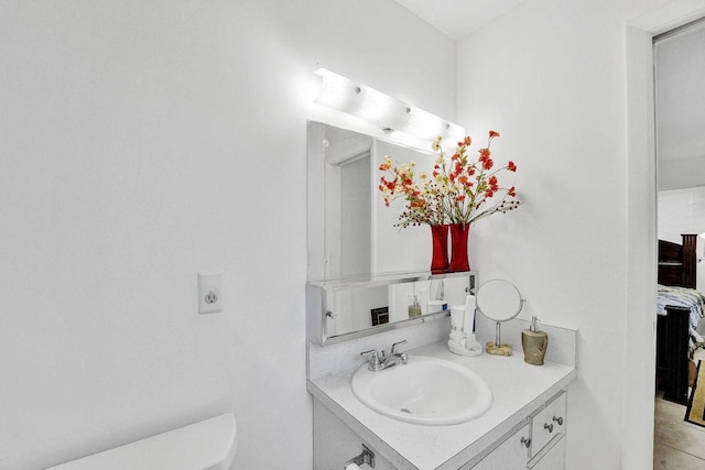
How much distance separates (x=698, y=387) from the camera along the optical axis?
51.1 inches

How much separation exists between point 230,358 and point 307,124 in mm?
861

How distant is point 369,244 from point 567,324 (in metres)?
0.90

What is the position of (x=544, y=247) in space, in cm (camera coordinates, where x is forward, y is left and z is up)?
(143, -85, -5)

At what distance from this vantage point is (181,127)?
0.96m

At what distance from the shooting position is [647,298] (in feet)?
4.00

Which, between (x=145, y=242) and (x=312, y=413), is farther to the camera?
(x=312, y=413)

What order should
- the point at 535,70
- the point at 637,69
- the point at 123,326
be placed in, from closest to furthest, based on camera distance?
the point at 123,326, the point at 637,69, the point at 535,70

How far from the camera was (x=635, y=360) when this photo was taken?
3.97 feet

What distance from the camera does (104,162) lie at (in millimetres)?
850

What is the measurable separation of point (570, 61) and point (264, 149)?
4.33ft

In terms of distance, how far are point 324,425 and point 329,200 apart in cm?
82

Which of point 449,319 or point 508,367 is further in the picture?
point 449,319

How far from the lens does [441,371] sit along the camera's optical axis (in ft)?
4.25

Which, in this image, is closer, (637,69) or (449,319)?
(637,69)

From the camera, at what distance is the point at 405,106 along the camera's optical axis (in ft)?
4.71

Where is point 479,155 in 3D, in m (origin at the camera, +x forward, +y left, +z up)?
(1.66, -0.66, 0.41)

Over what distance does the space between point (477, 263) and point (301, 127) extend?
1115 millimetres

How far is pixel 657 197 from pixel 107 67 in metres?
1.90

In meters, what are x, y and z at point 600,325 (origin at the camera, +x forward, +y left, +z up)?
(1.27, -0.98, -0.36)

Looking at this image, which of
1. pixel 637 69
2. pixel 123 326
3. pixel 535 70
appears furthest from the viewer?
pixel 535 70

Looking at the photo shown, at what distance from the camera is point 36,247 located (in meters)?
0.77

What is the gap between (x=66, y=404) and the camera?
2.63ft
